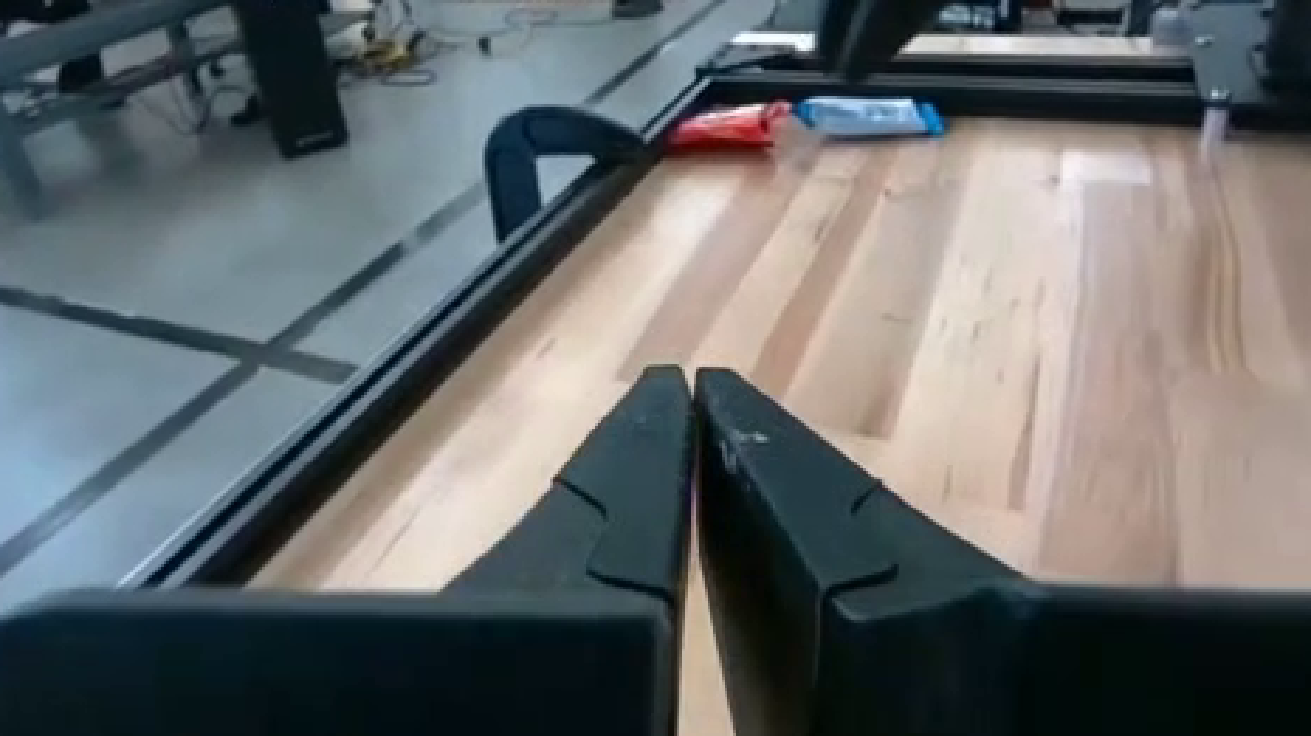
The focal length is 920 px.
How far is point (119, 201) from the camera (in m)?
3.103
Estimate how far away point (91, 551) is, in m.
1.602
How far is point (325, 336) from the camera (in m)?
2.165
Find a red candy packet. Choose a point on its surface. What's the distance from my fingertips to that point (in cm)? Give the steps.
Where the fingertips would meet: at (696, 415), depth ≈ 11.0 cm
Red candy packet: at (734, 125), depth ≈ 58.3 cm
Forward = object depth - fingertip depth = 58.3 - 11.0 = 47.3 cm
Right of the fingertips ≈ 6.8 cm
Down from the fingertips ≈ -10.2 cm
Total distance = √(forward² + right² + down²) = √(47.3² + 6.8² + (-10.2)²) = 48.9 cm
